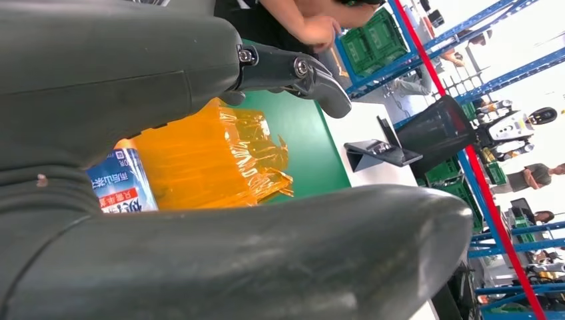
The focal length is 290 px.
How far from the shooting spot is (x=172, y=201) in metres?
0.335
